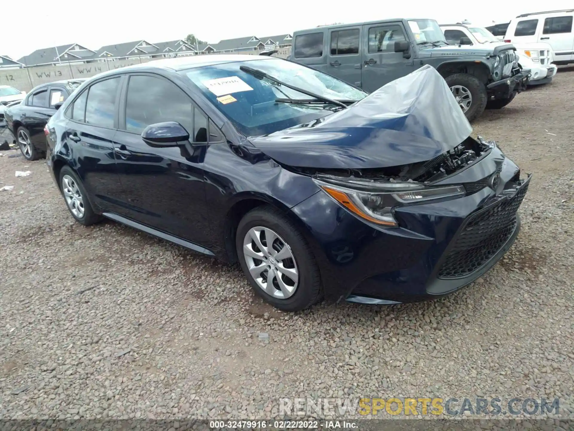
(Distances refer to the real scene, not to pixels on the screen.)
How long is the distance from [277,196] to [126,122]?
1884mm

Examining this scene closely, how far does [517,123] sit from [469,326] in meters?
6.33

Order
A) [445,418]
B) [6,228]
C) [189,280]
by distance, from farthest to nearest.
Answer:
[6,228]
[189,280]
[445,418]

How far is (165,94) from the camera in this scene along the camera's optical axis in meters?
3.27

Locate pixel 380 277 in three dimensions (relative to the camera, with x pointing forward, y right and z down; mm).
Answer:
(2381, 538, 355)

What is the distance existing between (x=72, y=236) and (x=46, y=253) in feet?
1.36

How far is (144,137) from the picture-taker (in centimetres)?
285

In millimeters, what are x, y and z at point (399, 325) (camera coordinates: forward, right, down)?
(2650, 723, 702)

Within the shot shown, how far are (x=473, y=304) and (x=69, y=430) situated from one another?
8.20 feet

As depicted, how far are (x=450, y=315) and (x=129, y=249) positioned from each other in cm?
302

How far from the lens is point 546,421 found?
194 cm

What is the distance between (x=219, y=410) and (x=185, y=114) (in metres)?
2.03

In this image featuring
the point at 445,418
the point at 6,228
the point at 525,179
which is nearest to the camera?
the point at 445,418

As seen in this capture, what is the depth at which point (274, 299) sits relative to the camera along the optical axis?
2.84 m

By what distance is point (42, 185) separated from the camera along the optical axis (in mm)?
6969

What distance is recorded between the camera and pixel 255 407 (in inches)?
85.4

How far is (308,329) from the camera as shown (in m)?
2.69

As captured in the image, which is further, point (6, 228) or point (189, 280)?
point (6, 228)

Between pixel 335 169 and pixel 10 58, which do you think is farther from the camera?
pixel 10 58

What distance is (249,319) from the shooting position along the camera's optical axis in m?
2.84

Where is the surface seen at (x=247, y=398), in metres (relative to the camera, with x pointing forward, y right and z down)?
(2.22, -0.21, 0.98)

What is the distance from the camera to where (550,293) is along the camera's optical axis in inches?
109

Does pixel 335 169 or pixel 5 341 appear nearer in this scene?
pixel 335 169
